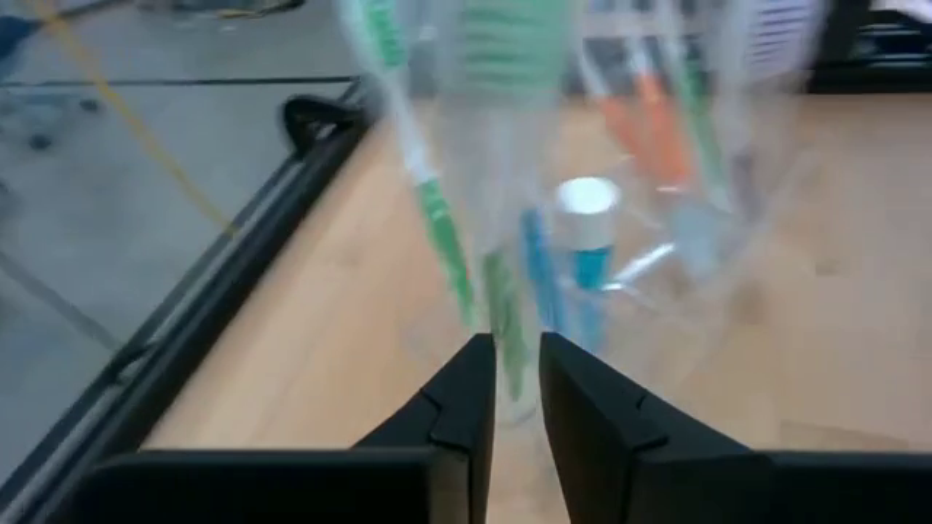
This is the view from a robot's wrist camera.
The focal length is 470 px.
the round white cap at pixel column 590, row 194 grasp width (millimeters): 22
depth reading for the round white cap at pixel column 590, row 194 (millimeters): 178
